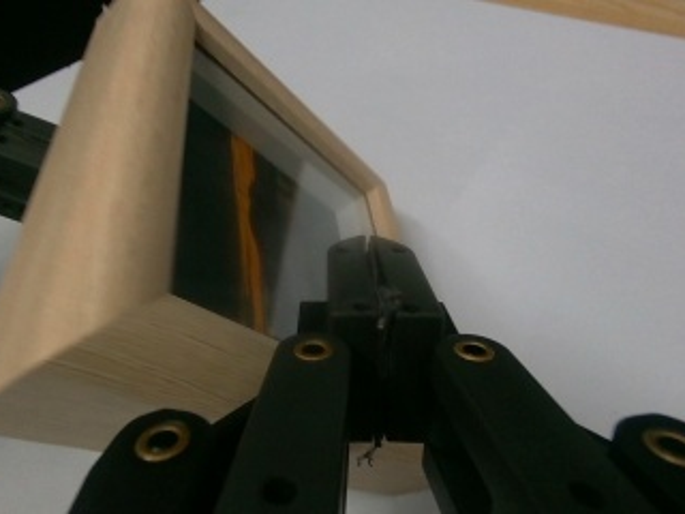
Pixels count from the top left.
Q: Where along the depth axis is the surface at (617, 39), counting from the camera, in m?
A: approximately 0.292 m
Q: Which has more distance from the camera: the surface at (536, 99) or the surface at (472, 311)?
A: the surface at (536, 99)
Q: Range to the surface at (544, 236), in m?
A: approximately 0.202 m
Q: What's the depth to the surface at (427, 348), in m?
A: approximately 0.078 m
